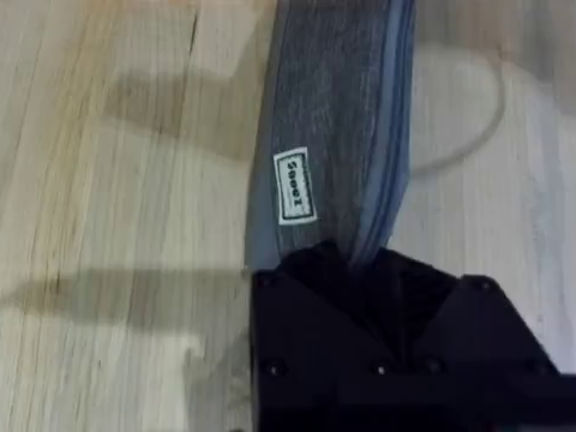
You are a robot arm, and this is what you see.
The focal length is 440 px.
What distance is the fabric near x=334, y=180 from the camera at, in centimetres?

I'd estimate 19.8 centimetres.

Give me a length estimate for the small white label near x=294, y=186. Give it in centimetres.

around 3.7 centimetres

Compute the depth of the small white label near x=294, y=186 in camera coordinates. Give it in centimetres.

It's about 21.3 centimetres away.

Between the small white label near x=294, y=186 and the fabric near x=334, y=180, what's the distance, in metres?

I'd say 0.022 metres.

